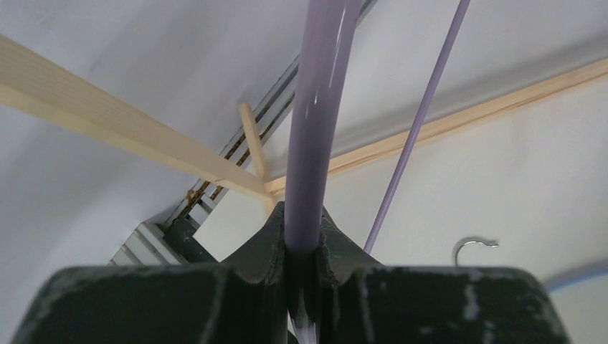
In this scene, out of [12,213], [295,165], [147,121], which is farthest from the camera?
[12,213]

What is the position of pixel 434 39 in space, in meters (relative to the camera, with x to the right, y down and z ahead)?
(0.180, -0.186, 0.428)

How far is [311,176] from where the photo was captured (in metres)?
0.078

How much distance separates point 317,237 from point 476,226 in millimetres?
345

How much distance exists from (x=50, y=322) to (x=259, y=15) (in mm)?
422

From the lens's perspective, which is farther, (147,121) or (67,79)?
(147,121)

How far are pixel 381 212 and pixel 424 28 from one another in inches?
10.62

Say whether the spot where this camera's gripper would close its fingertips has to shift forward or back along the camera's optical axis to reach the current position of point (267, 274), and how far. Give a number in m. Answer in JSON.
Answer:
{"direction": "back", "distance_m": 0.080}

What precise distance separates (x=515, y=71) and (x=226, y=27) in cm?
37.0

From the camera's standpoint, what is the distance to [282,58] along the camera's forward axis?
1.587ft

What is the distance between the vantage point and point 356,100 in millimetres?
434

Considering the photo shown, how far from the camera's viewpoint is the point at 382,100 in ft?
1.396

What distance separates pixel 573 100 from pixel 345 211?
0.311 metres

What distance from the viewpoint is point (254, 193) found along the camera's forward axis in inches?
14.17

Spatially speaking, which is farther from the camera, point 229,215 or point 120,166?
point 229,215

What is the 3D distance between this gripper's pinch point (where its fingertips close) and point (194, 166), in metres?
0.119

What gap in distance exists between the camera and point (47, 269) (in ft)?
1.248

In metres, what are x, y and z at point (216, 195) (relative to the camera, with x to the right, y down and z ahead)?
(-0.136, 0.034, 0.468)

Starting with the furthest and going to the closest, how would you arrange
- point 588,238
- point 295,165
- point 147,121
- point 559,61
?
point 559,61
point 588,238
point 147,121
point 295,165

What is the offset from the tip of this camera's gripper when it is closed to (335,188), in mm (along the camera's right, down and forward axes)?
(41, 2, 265)

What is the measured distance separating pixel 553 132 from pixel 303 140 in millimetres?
427

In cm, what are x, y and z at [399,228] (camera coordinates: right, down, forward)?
(11.7, 6.9, 38.6)

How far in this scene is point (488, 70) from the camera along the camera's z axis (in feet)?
1.322

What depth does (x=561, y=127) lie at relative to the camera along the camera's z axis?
371 millimetres

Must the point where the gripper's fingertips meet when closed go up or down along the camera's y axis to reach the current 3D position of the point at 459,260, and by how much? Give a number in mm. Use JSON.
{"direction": "down", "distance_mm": 86}

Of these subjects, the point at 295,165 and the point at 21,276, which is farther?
the point at 21,276

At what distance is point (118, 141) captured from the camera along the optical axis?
167 millimetres
